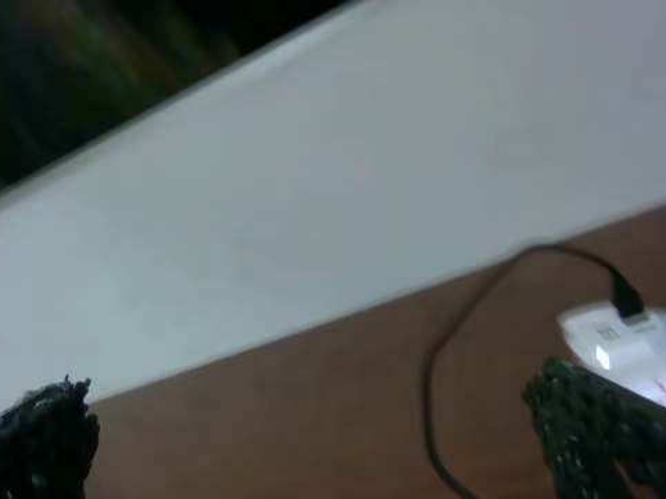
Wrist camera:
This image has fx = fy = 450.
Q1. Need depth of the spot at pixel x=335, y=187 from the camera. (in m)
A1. ~0.606 metres.

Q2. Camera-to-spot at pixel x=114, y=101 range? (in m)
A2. ~0.609 metres.

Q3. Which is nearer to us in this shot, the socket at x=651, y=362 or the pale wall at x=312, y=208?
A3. The socket.

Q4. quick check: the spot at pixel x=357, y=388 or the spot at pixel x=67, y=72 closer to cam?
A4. The spot at pixel x=357, y=388.

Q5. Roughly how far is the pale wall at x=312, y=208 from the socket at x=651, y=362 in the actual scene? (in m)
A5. ~0.405 metres.

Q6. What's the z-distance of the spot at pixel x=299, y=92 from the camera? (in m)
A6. ~0.569 metres.

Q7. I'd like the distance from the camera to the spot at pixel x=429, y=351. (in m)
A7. ~0.509 metres.

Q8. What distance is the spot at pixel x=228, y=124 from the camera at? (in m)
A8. ~0.587 metres.

